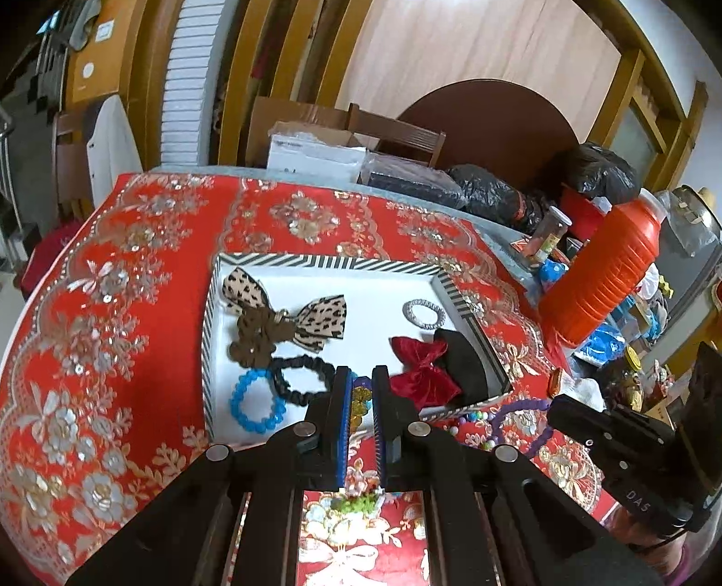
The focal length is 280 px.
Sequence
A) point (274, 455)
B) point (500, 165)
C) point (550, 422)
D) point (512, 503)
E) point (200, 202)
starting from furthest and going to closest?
point (500, 165), point (200, 202), point (550, 422), point (274, 455), point (512, 503)

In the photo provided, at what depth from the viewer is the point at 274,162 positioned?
667 millimetres

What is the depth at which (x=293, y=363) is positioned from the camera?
0.880ft

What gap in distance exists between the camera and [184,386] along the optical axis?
0.733ft

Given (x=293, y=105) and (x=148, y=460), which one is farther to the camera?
(x=293, y=105)

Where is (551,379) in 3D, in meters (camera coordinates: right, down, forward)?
(0.316, 0.141, 0.374)

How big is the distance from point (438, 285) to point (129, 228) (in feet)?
1.722

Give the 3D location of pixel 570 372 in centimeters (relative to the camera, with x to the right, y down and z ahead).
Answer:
(37.5, 13.9, 38.9)

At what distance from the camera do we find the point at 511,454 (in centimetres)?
6.4

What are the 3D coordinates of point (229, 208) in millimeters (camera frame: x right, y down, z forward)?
(-234, -151, 450)

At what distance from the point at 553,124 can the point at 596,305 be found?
1.215 m

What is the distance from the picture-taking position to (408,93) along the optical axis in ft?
3.187

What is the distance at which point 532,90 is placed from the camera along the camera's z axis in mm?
889

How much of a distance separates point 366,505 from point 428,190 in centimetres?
76.9

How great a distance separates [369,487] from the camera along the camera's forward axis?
0.209 metres

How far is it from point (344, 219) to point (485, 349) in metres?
0.344

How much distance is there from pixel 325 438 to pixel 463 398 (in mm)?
240

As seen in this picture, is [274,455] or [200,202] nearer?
[274,455]

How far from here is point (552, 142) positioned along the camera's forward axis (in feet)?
3.435

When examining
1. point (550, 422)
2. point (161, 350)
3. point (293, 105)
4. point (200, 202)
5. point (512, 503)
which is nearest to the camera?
point (512, 503)

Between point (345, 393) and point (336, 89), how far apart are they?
1.097 metres

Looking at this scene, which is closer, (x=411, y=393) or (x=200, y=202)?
(x=411, y=393)

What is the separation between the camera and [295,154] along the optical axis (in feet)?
2.169
